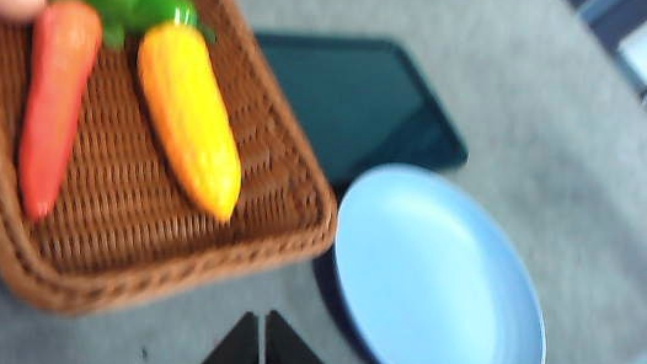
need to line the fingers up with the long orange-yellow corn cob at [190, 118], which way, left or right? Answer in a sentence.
Aligning the TCP with the long orange-yellow corn cob at [190, 118] requires a shift to the left.

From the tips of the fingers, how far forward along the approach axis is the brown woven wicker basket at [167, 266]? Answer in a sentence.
Depth-wise, along the approach, the brown woven wicker basket at [167, 266] lies in front of the fingers by 14.2 centimetres.

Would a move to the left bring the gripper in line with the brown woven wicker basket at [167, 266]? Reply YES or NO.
YES

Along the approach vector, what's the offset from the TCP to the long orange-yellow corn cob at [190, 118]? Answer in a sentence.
The fingertips would draw level with the long orange-yellow corn cob at [190, 118] after a forward move of 24.0 centimetres.

